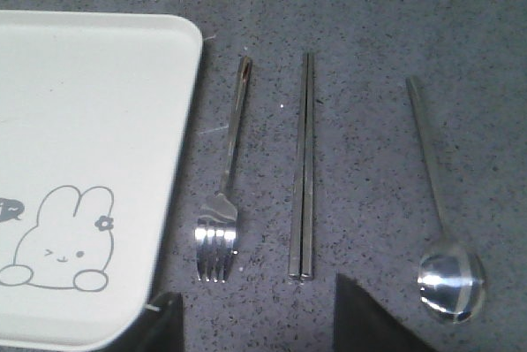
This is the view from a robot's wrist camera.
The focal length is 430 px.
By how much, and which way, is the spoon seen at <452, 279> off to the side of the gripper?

right by 108mm

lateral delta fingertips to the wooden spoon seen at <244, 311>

no wooden spoon visible

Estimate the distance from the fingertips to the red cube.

not in view

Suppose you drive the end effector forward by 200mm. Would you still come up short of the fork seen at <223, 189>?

nope

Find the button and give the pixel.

no button visible

